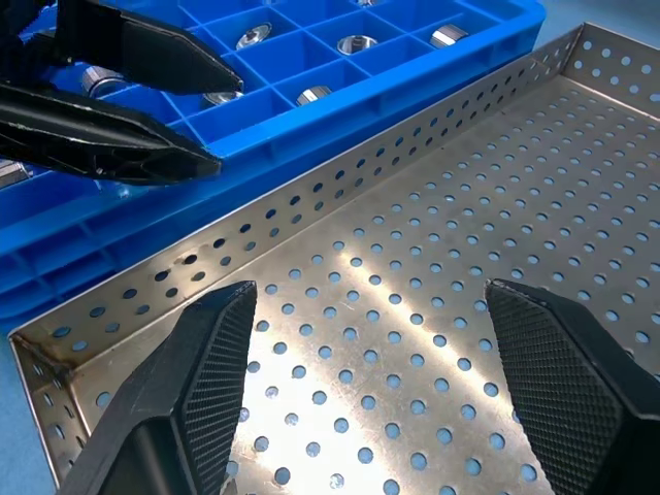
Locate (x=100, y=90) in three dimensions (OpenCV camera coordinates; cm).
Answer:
(-14.6, -10.2, 26.5)

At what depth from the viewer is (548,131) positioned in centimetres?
31.4

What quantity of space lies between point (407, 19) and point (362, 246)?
0.803ft

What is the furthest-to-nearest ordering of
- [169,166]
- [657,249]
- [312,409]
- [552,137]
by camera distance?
[552,137] > [657,249] > [312,409] > [169,166]

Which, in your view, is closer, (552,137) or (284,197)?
(284,197)

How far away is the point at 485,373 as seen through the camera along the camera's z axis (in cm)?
20.1

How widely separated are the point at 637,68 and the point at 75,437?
434mm

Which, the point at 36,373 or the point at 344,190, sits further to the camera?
the point at 344,190

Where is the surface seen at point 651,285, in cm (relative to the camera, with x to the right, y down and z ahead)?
(18.6, 2.2, 23.0)

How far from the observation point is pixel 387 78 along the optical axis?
9.76 inches

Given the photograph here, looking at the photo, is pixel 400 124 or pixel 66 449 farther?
pixel 400 124

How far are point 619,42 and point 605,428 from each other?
1.194 feet

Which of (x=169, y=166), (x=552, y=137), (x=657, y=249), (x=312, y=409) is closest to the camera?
(x=169, y=166)

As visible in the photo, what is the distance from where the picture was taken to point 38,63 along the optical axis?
0.16 metres

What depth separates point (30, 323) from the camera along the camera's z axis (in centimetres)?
16.8

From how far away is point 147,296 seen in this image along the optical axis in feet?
0.66

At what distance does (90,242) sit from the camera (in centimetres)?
18.8

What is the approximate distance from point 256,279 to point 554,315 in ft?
0.58

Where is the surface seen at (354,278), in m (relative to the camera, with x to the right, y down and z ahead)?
(0.017, 0.019, 0.235)

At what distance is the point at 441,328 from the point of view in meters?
0.22

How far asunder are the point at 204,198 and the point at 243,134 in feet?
0.13

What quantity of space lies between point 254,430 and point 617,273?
0.22 meters

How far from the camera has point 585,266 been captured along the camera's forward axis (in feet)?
0.78
